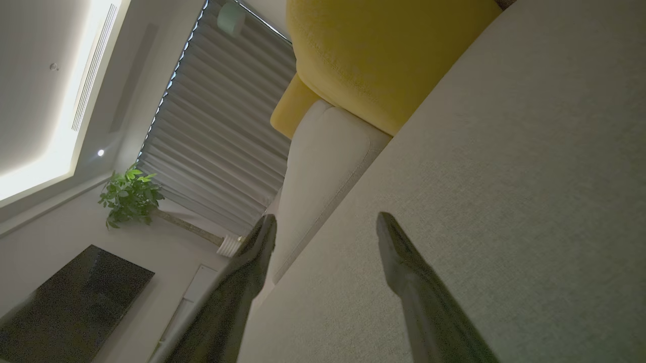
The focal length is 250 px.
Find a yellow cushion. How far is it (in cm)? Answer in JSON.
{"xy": [380, 47], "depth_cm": 47.0}
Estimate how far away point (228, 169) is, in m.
3.984
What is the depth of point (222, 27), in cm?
271.9
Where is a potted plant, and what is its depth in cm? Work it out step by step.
Location: (131, 194)
Edge pixels: (123, 174), (138, 221)
Apparent span = √((138 - 123)² + (221 - 174)²) = 49 px
Physical span ≈ 64.7 cm
Depth = focal length × physical span / apparent span = 250 × 64.7 / 49 = 330.1 cm
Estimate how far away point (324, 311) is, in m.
0.309
